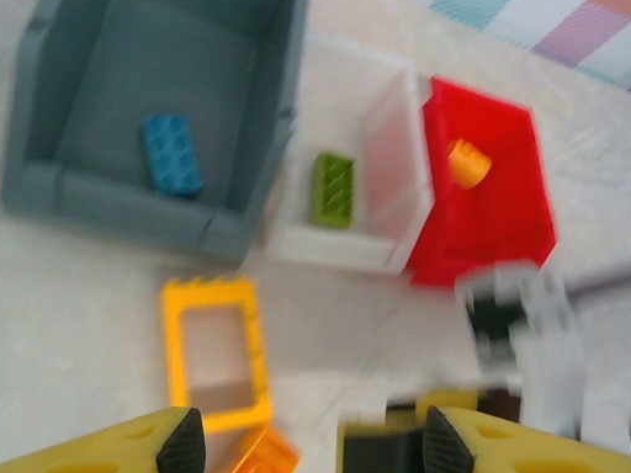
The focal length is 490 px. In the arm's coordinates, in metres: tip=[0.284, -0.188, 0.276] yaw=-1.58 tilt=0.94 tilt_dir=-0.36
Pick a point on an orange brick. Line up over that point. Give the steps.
Orange brick: at (467, 163)
Going straight down, the gripper lands at: (138, 449)
Offset right in the picture ≈ 0.272 m
Offset up in the picture ≈ 0.263 m
Picture right, in the arm's axes = (cos(yaw), sin(yaw)) = (cos(-1.58), sin(-1.58)) = (-0.009, -1.000)
Picture up, in the arm's axes = (-sin(yaw), cos(yaw)) = (1.000, -0.009)
Move = offset right × picture right + offset up × picture up = 0.272 × (-0.009, -1.000) + 0.263 × (1.000, -0.009) = (0.261, -0.274) m
Target = tip + move = (0.284, -0.188) + (0.261, -0.274) = (0.545, -0.462) m
Length of the move = √(0.261² + (-0.274)²) = 0.378 m
Lined up before the move (within 0.02 m)? 0.378 ≥ 0.02, so no
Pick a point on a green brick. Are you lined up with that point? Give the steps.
Green brick: at (334, 189)
Going straight down, the gripper lands at: (138, 449)
Offset right in the picture ≈ 0.130 m
Offset up in the picture ≈ 0.207 m
Picture right, in the arm's axes = (cos(yaw), sin(yaw)) = (cos(-1.58), sin(-1.58)) = (-0.009, -1.000)
Picture up, in the arm's axes = (-sin(yaw), cos(yaw)) = (1.000, -0.009)
Move = offset right × picture right + offset up × picture up = 0.130 × (-0.009, -1.000) + 0.207 × (1.000, -0.009) = (0.206, -0.132) m
Target = tip + move = (0.284, -0.188) + (0.206, -0.132) = (0.490, -0.320) m
Length of the move = √(0.206² + (-0.132)²) = 0.245 m
Lined up (within 0.02 m)? 0.245 ≥ 0.02, so no
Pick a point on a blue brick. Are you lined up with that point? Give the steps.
Blue brick: at (173, 154)
Going straight down, the gripper lands at: (138, 449)
Offset right in the picture ≈ -0.005 m (measured in the arm's xy plane; from this camera angle, the point appears right of the landing spot)
Offset up in the picture ≈ 0.205 m
Picture right, in the arm's axes = (cos(yaw), sin(yaw)) = (cos(-1.58), sin(-1.58)) = (-0.009, -1.000)
Picture up, in the arm's axes = (-sin(yaw), cos(yaw)) = (1.000, -0.009)
Move = offset right × picture right + offset up × picture up = -0.005 × (-0.009, -1.000) + 0.205 × (1.000, -0.009) = (0.205, 0.003) m
Target = tip + move = (0.284, -0.188) + (0.205, 0.003) = (0.489, -0.185) m
Length of the move = √(0.205² + 0.003²) = 0.205 m
Lined up (within 0.02 m)? 0.205 ≥ 0.02, so no
